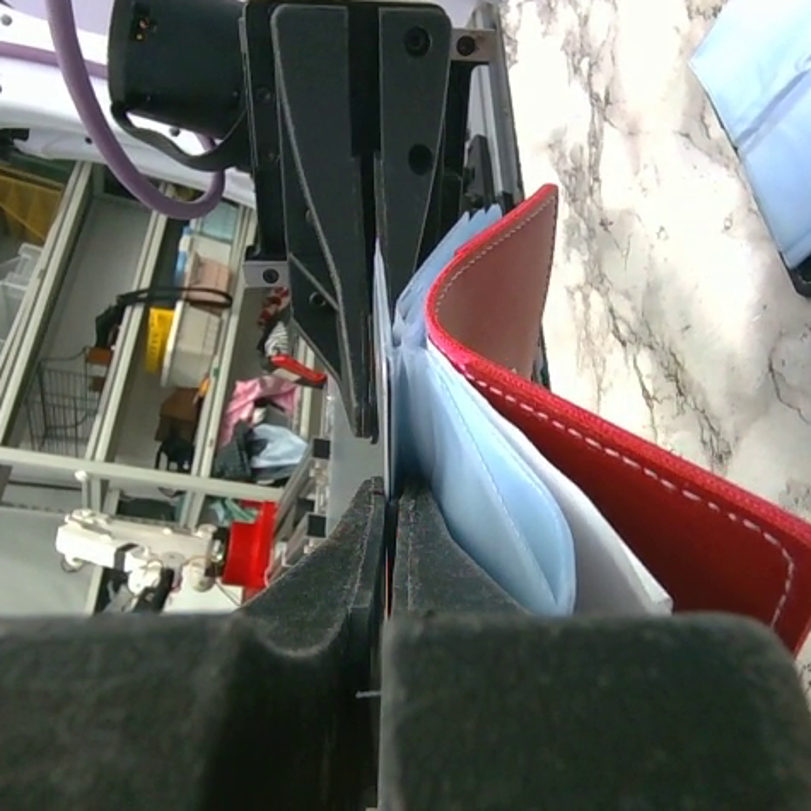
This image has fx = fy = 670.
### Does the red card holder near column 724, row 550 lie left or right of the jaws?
right

